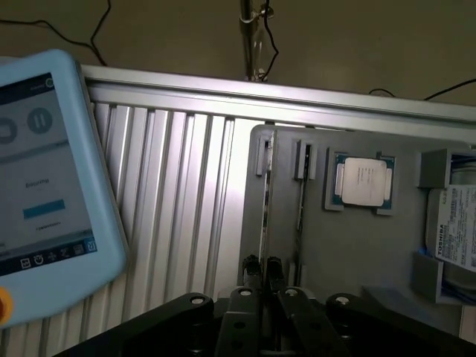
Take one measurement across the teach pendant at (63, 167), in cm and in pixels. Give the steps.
Actual size ~ 22.5 cm
Opposite edges: (63, 51), (63, 310)
Size in pixels = 310 - 51 = 259 px
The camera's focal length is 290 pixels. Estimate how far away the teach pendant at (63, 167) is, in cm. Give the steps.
Distance = focal length * actual size / size in pixels = 290 * 22.5 / 259 = 25.2 cm
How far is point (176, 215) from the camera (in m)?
0.29
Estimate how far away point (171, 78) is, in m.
0.28
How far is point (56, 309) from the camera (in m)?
0.25
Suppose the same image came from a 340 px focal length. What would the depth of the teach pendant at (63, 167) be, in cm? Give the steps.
Distance = focal length * actual size / size in pixels = 340 * 22.5 / 259 = 29.5 cm
